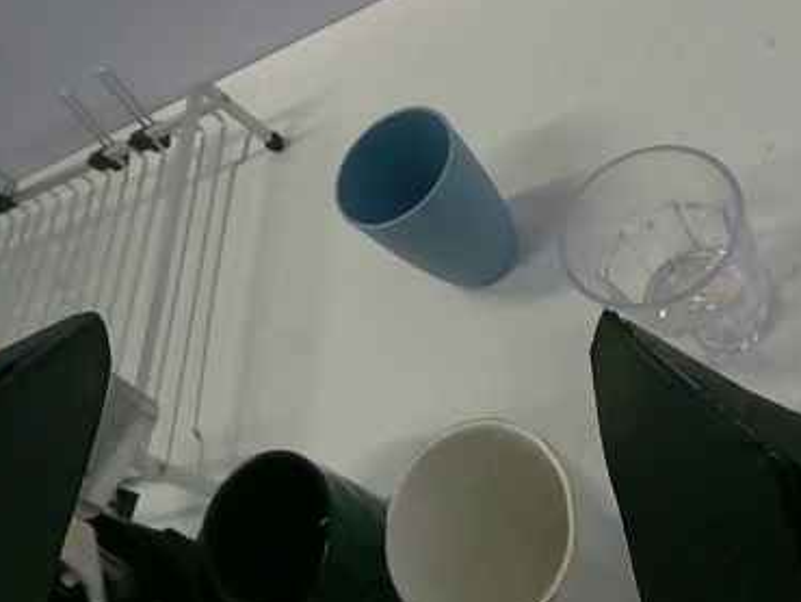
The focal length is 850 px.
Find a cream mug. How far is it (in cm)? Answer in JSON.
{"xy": [505, 542], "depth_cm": 36.4}
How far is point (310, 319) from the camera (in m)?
0.598
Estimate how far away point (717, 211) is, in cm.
40.0
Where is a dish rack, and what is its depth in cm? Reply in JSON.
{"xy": [115, 232], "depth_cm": 79.9}
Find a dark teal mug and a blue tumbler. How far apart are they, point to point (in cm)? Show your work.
Dark teal mug: at (289, 538), depth ≈ 47.1 cm
Blue tumbler: at (399, 156), depth ≈ 50.7 cm
Gap in the image plane ≈ 22.3 cm
Depth gap = 50.7 - 47.1 = 3.6 cm
Distance = sqrt(gap in the image plane^2 + depth gap^2) = sqrt(22.3^2 + 3.6^2) = 22.6 cm
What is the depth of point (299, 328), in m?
0.599
